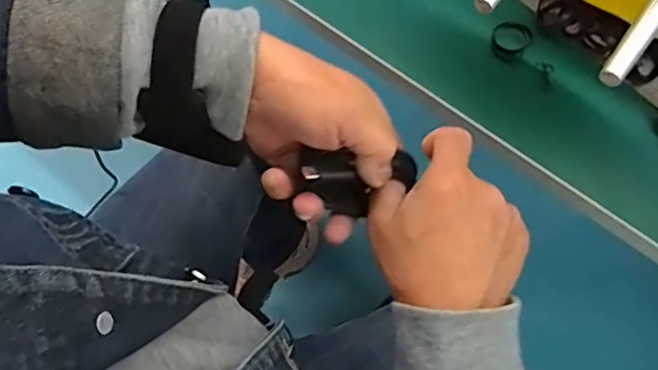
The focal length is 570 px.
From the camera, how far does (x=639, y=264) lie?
854mm

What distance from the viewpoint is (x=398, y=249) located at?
0.294 metres

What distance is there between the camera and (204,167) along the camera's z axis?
56.6cm

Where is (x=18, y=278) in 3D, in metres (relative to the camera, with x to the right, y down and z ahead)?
(-0.100, 0.030, 0.184)

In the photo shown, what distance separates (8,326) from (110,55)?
0.138 m

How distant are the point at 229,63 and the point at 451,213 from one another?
5.20 inches

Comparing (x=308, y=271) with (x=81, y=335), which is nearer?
(x=81, y=335)

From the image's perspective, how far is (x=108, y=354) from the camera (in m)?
0.211

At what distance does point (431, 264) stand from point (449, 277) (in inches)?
0.44

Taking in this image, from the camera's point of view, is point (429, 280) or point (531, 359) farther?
point (531, 359)

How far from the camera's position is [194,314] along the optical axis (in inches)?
12.56

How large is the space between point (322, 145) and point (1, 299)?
0.161 m

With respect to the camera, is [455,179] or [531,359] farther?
[531,359]

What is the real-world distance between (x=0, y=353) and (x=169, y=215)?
374mm

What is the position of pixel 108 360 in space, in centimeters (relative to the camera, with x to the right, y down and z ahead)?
(-8.2, 6.5, 21.2)

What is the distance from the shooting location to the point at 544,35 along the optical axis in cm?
40.7

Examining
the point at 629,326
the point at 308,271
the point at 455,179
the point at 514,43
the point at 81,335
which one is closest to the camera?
the point at 81,335

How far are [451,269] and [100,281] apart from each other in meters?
0.165

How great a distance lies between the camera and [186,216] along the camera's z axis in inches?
21.39

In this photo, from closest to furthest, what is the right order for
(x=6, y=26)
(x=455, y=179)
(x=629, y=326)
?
1. (x=6, y=26)
2. (x=455, y=179)
3. (x=629, y=326)

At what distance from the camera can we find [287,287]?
3.547 feet

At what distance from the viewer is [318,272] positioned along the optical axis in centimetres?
108.8

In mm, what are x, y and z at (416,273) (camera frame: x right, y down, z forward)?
(44, 44, 290)
